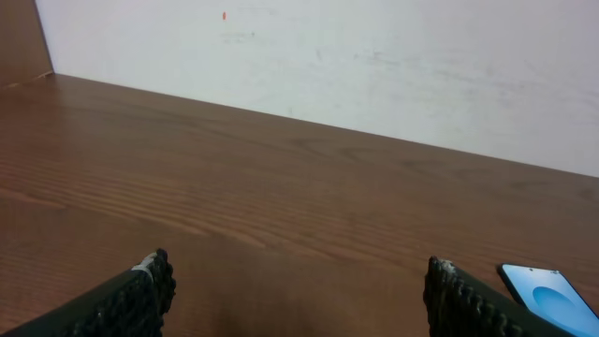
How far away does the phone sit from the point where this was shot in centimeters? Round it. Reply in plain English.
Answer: Maybe 32 centimetres.
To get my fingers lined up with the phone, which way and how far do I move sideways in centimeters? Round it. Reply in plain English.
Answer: 25 centimetres to the right, more or less.
